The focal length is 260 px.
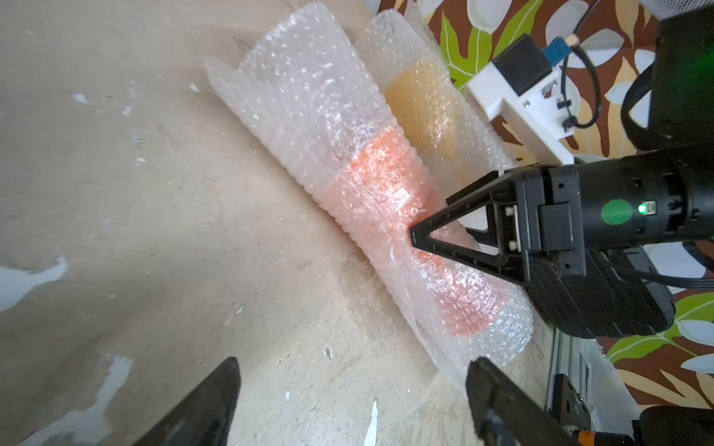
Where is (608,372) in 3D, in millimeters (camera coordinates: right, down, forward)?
(467, 260, 488)

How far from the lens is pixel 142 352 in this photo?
0.449ft

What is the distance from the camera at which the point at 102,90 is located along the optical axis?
0.174 metres

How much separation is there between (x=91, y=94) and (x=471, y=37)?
550mm

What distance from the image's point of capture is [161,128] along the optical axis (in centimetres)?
18.8

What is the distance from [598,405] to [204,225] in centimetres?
59.5

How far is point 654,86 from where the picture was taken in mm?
154

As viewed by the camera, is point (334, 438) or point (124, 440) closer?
point (124, 440)

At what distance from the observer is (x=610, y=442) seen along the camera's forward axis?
28.1 cm

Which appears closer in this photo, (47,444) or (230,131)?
(47,444)

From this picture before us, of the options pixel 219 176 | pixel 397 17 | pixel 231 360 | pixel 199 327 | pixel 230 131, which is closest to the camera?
pixel 231 360

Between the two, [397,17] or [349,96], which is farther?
[397,17]

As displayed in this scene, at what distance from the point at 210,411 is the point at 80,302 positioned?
11.1cm

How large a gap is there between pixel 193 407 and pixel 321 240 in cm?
16.5

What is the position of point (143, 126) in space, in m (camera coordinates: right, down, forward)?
(-0.146, -0.062, 0.181)

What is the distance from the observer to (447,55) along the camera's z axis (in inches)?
20.55

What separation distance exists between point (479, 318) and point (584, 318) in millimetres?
301

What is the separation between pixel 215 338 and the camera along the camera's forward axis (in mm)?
158

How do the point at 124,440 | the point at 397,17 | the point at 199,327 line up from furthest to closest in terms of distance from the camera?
the point at 397,17
the point at 199,327
the point at 124,440

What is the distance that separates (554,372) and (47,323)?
0.526m

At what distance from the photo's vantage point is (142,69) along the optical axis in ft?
0.642

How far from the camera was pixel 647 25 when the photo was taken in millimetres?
355

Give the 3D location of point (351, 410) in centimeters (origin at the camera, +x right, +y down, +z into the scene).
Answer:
(-0.4, 12.7, 18.9)
